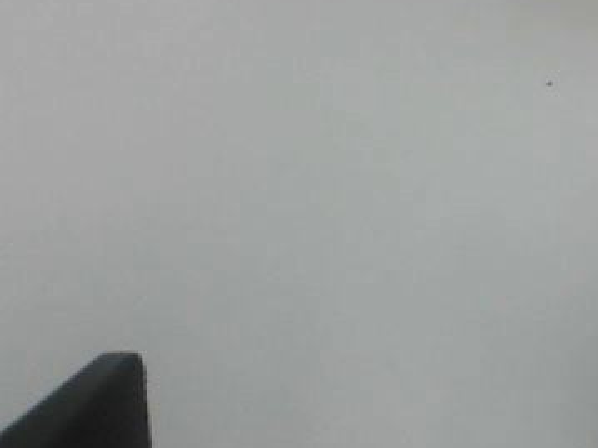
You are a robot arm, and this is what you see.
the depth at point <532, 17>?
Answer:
about 455 mm
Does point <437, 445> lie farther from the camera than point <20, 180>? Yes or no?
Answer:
no
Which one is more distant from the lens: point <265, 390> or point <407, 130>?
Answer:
point <407, 130>
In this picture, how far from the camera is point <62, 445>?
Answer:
about 94 mm
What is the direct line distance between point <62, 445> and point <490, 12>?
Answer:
about 413 mm
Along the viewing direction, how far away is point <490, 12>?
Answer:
about 458 mm
